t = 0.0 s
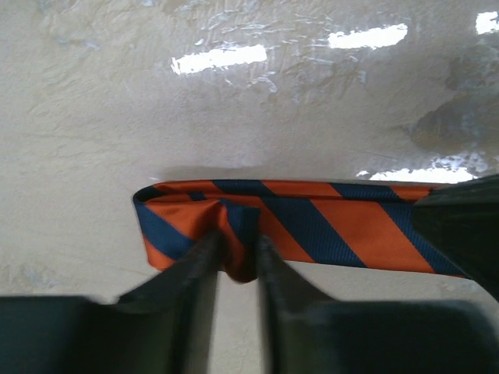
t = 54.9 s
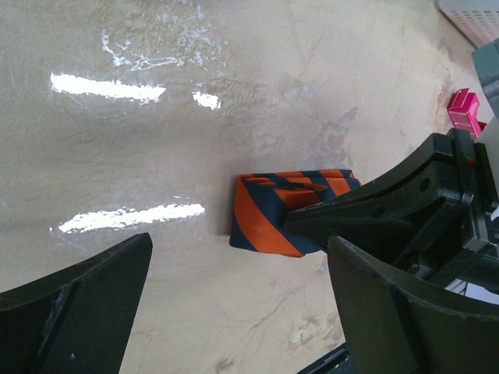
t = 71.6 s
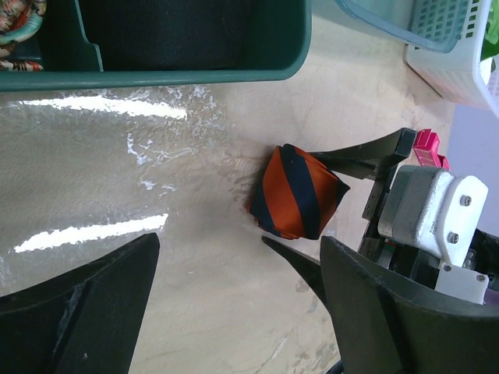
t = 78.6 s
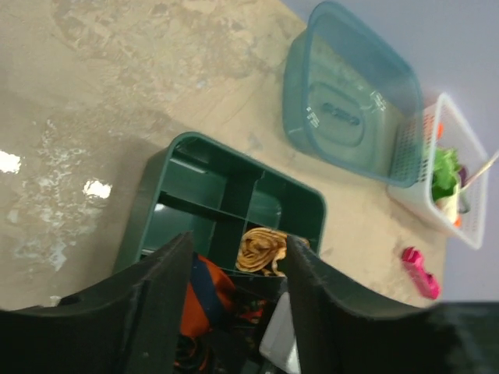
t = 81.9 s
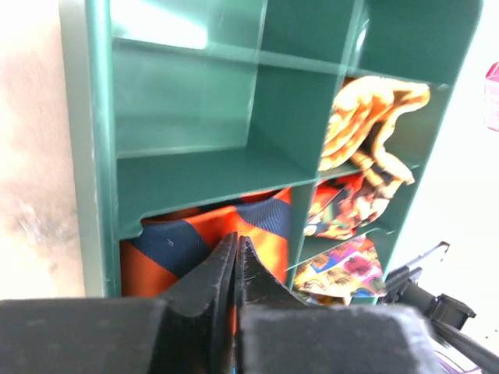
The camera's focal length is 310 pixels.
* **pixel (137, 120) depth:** 6.5 inches
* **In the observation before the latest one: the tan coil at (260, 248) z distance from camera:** 14.7 inches
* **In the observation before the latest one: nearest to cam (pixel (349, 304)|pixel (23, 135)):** pixel (349, 304)
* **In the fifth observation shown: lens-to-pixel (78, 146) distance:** 5.0 inches
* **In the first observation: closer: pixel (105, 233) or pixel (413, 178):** pixel (413, 178)
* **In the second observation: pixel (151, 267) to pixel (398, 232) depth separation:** 1.9 inches
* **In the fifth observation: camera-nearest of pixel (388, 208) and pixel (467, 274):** pixel (388, 208)
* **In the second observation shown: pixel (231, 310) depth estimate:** 11.7 inches
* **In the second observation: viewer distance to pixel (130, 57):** 7.7 inches
